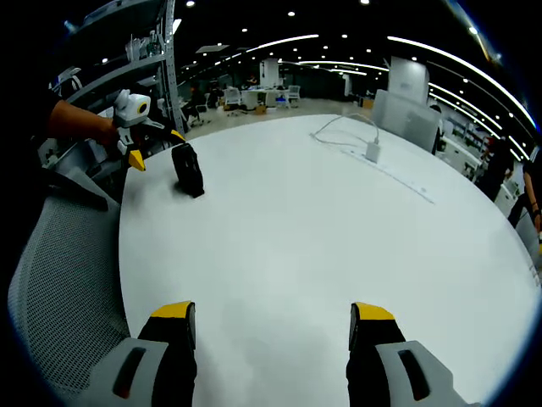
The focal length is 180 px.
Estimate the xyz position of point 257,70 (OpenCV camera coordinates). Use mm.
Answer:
(-486, -4372, 4116)

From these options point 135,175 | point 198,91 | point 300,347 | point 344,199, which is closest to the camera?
point 300,347

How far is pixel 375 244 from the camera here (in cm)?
21.7

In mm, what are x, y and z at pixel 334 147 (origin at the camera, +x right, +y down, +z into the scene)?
(171, -191, 457)

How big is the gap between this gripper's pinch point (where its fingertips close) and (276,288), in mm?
58

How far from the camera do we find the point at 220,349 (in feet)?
0.43

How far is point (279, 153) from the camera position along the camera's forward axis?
41.5 centimetres

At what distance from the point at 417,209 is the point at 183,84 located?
5.67m

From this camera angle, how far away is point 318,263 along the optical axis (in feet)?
0.66

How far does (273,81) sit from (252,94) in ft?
4.30

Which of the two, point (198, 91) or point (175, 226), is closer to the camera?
point (175, 226)

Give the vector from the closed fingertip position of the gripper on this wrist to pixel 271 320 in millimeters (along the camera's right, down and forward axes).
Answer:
(-6, 41, 30)

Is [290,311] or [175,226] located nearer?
[290,311]

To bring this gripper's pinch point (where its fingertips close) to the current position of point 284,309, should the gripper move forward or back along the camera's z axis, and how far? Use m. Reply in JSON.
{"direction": "forward", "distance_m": 0.038}

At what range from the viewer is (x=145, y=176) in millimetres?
395

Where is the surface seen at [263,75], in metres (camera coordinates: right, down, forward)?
(-0.279, -4.187, 4.192)

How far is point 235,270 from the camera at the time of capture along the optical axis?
0.647 ft

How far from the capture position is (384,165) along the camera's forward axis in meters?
0.39

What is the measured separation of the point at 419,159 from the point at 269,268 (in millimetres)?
632

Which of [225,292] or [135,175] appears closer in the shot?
[225,292]

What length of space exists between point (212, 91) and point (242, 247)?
5.52 m

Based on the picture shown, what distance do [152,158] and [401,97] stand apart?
1325mm

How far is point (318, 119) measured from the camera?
2.319ft

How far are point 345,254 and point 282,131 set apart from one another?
0.48 metres

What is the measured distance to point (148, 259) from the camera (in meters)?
0.20

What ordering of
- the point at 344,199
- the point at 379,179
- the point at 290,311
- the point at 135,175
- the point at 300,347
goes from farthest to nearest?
the point at 135,175
the point at 379,179
the point at 344,199
the point at 290,311
the point at 300,347

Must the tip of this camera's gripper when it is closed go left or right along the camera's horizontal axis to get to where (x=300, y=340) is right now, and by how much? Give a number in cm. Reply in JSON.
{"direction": "right", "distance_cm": 2.2}
